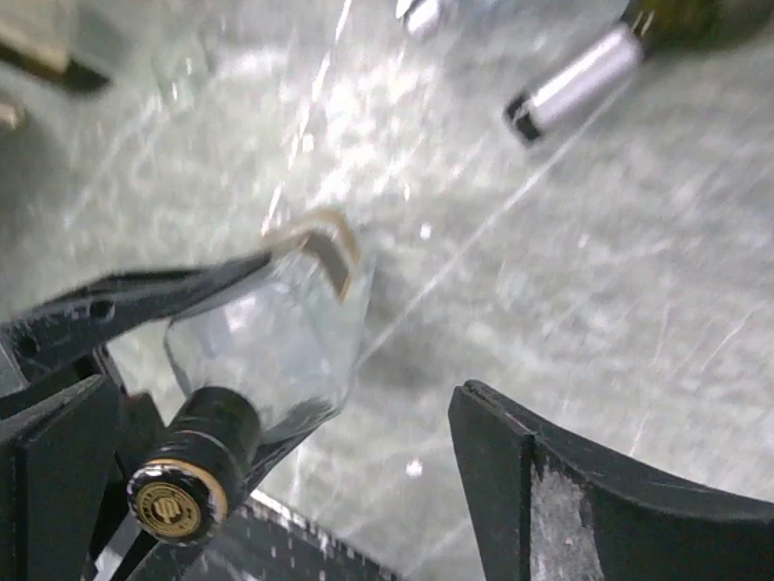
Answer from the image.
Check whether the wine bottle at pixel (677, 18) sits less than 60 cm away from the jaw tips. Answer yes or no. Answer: Yes
